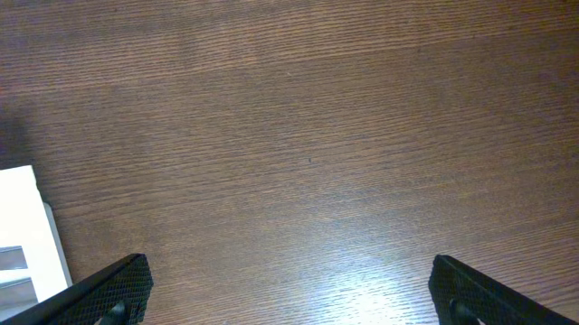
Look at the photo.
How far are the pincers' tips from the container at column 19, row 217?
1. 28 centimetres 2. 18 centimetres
2.
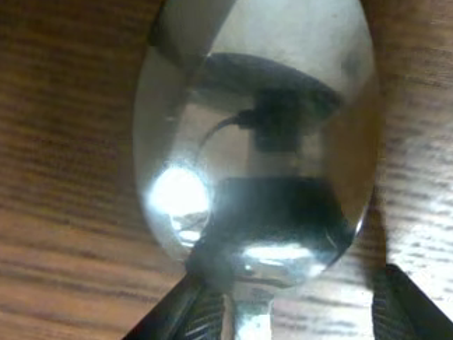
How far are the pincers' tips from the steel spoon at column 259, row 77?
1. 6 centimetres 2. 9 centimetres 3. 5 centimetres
3.
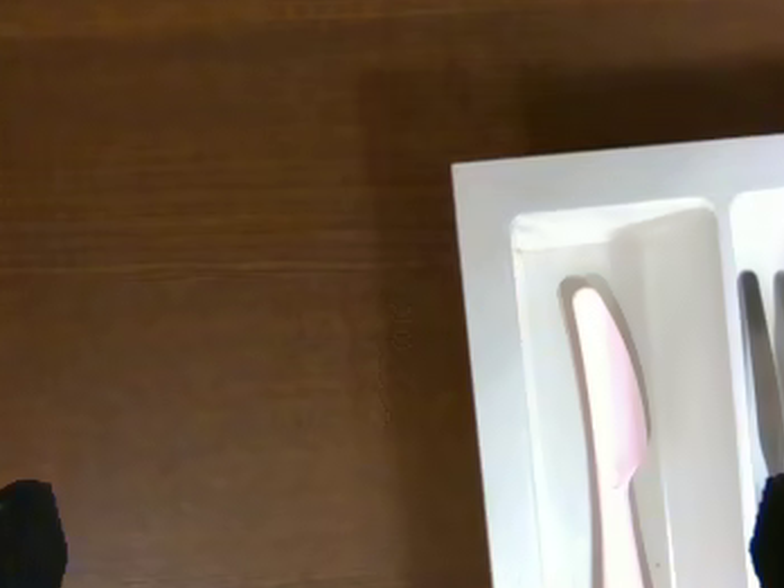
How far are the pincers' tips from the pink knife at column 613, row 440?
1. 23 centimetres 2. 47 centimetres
1.
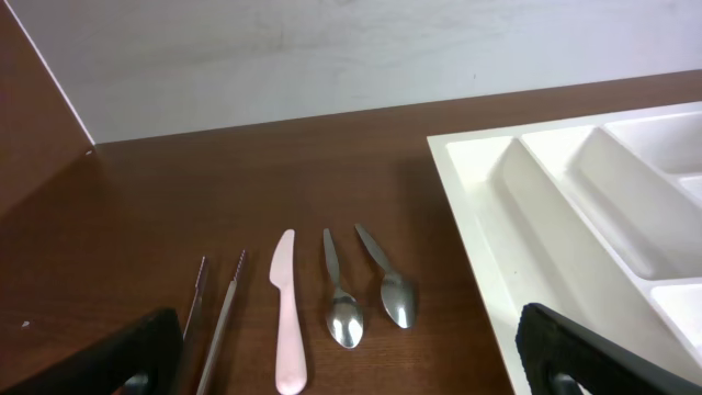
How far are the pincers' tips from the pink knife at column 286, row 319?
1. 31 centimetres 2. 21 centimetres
2.
